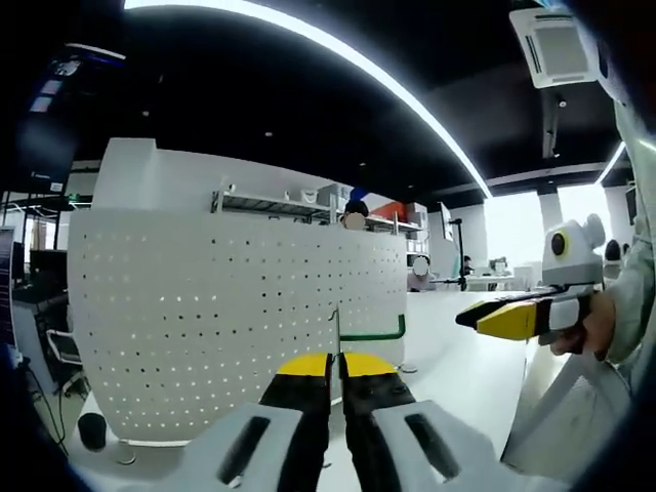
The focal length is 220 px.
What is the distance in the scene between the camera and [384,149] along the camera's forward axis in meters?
3.011

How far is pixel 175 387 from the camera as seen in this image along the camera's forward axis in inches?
7.93

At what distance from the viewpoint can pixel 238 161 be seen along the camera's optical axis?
262.9 centimetres

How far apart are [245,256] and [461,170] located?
4.593 m

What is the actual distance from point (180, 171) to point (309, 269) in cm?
276.8

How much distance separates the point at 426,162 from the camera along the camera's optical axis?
11.105 ft

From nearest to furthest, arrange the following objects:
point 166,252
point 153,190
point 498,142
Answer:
point 166,252
point 153,190
point 498,142

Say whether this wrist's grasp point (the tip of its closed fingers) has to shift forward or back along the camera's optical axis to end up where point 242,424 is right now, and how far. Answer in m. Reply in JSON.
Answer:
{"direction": "back", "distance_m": 0.079}

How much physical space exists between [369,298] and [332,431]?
28.8 centimetres

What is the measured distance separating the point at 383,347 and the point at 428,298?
130.6 cm

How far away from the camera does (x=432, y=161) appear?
3354mm

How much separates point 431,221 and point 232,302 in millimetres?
5666

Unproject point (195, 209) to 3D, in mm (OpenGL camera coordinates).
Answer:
(-1673, 503, -2243)

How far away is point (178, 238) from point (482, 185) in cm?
495.0

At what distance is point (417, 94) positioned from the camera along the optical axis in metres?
1.884

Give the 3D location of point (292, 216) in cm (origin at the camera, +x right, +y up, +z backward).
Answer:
(-60.3, 51.7, -324.8)

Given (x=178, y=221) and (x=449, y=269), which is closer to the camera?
(x=178, y=221)

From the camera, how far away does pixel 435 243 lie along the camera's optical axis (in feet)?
16.416

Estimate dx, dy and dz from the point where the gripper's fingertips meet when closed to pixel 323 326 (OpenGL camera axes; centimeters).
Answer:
(-1.3, -8.7, -25.3)

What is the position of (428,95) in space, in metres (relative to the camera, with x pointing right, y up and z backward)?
(1.129, 1.808, -1.870)

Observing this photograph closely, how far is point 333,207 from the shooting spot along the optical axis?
294.4 cm

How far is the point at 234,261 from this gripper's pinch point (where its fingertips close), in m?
0.212

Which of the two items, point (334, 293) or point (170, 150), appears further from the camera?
point (170, 150)

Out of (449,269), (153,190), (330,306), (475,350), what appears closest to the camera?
(330,306)

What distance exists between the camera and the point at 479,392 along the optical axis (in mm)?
321

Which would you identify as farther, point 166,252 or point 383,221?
point 383,221

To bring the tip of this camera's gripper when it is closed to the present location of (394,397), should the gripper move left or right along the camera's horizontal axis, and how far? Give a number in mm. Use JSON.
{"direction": "right", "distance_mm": 24}
